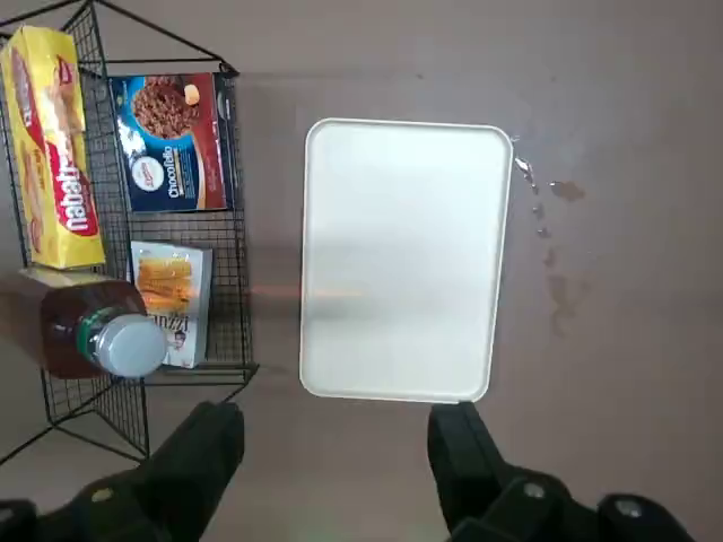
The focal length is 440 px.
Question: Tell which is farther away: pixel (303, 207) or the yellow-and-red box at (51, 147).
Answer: pixel (303, 207)

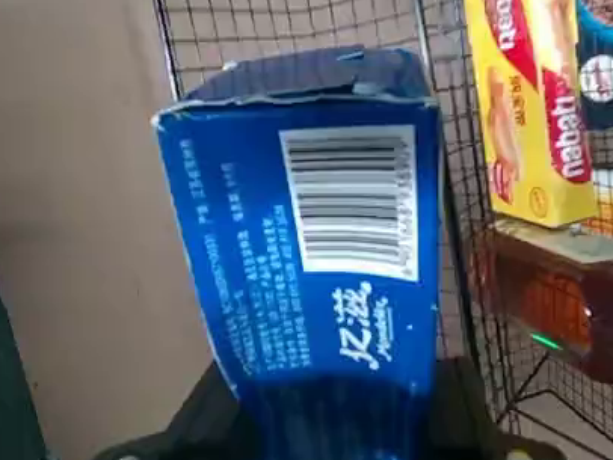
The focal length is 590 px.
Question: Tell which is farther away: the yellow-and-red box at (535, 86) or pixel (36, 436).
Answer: pixel (36, 436)

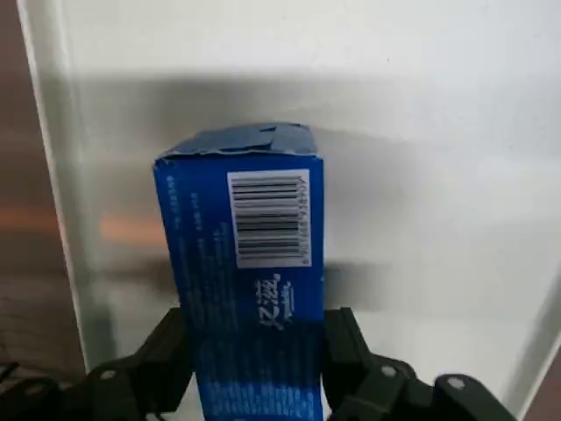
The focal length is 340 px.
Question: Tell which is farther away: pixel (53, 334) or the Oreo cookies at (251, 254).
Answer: pixel (53, 334)

